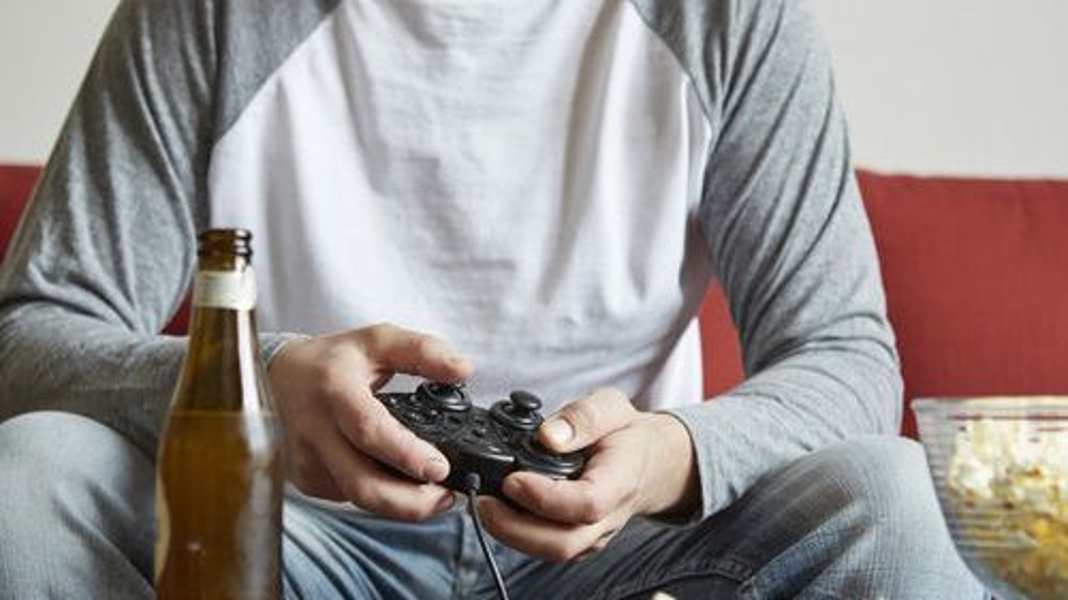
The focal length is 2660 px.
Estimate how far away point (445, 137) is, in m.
2.267
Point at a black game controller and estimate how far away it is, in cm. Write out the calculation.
Position in the image: (481, 434)
Edge pixels: (379, 398), (579, 470)
Span in the image = √((579 − 379)² + (470 − 398)²) = 213 px
Real span ≈ 14.0 cm
Depth = focal length × real span ÷ span in the image = 2660 × 14.0 ÷ 213 = 174.8 cm
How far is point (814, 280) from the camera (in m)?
2.200
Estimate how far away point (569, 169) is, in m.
2.300
